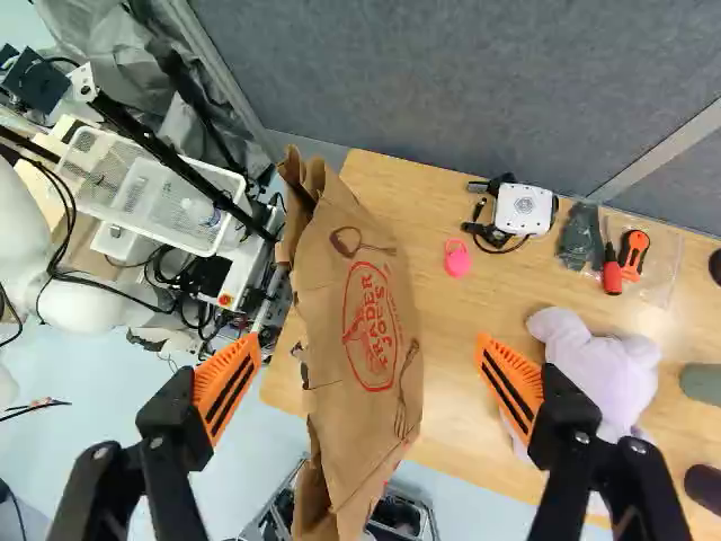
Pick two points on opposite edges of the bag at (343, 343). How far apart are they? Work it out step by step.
Actual size ≈ 30.1 cm
Edge pixels: (276, 343), (420, 343)
Size in the image = 420 − 276 = 144 px
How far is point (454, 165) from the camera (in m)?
0.651
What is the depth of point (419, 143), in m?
0.619
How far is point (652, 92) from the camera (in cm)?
36.5
